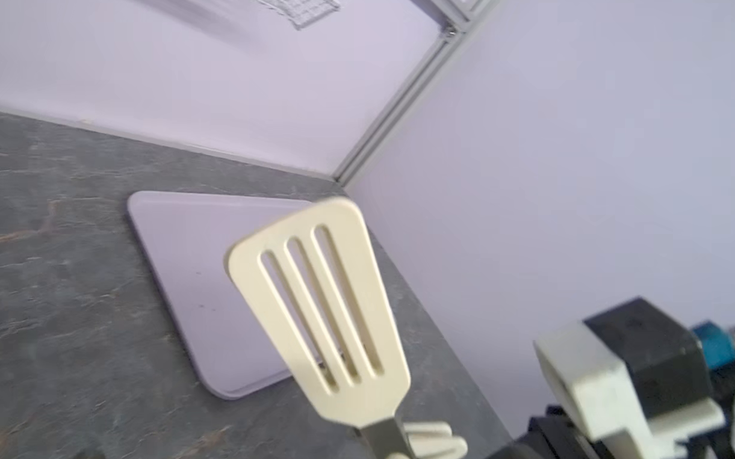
Looking through the camera, point <462, 161> is about 33.3 inches away.
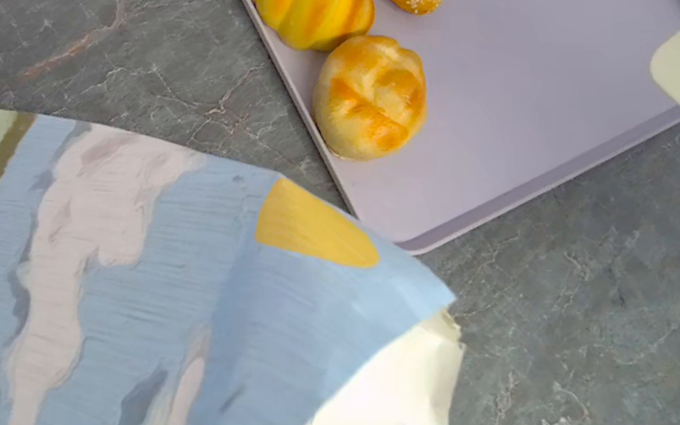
Looking through the camera, point <93, 3> is about 14.5 inches away.
